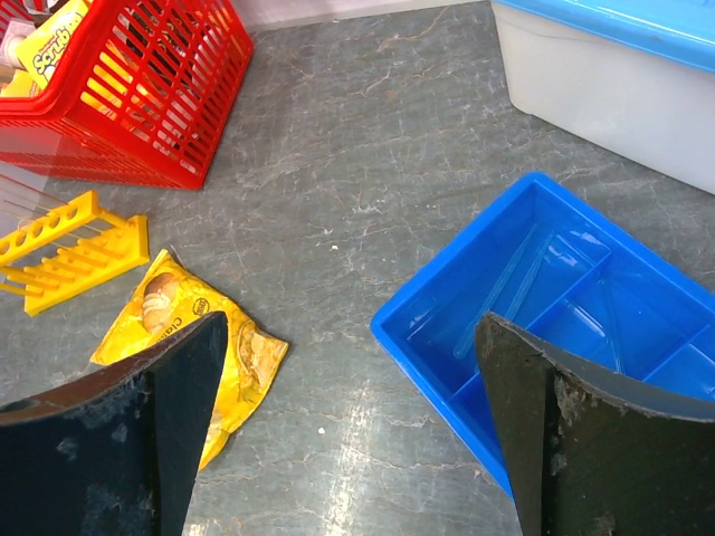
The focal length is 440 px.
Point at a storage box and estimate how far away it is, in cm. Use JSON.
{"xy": [617, 72], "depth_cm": 32.9}
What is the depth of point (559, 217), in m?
0.380
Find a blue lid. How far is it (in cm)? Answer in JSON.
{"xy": [668, 28], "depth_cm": 26.4}
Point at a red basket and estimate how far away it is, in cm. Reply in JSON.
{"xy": [132, 111], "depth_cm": 49.5}
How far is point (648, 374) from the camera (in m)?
0.346
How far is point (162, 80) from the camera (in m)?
0.518
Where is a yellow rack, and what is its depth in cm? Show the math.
Location: (80, 267)
Edges: (51, 208), (89, 287)
Span in the image = sqrt((89 - 51)**2 + (287 - 208)**2) = 88 px
Actual span ~ 12.2 cm
Distance = focal length * actual span / span in the image = 440 * 12.2 / 88 = 61.0 cm
